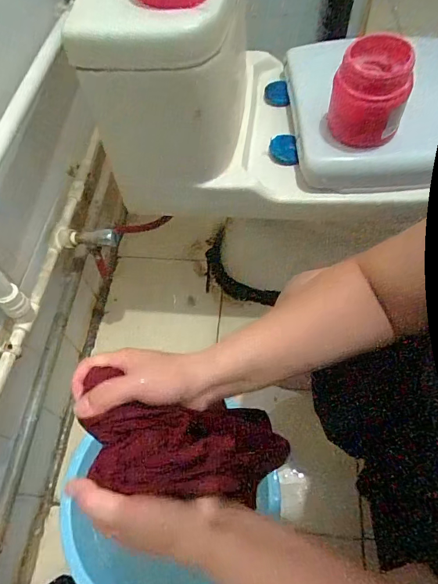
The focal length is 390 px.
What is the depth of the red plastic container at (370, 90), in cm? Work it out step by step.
Opposite edges: (370, 34), (370, 148)
Actual span ≈ 15.7 cm
Span in pixels = 148 − 34 = 114 px
Depth = focal length × actual span ÷ span in pixels = 390 × 15.7 ÷ 114 = 53.7 cm
